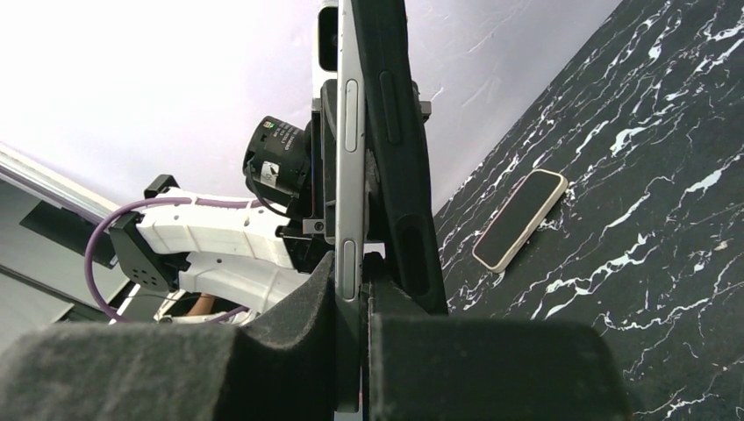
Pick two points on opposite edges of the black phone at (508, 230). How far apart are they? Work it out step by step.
Real size: about 15.2 cm
Endpoints: (483, 263), (554, 173)
Size in pixels = sqrt((554 - 483)^2 + (263 - 173)^2) = 115 px
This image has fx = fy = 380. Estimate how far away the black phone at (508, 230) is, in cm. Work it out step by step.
Depth = focal length * real size / size in pixels = 380 * 15.2 / 115 = 50.2 cm
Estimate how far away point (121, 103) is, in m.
0.668
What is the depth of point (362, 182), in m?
0.099
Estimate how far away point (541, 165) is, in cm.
54.4
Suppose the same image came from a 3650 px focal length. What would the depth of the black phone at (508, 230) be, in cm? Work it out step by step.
Depth = focal length * real size / size in pixels = 3650 * 15.2 / 115 = 482.4 cm
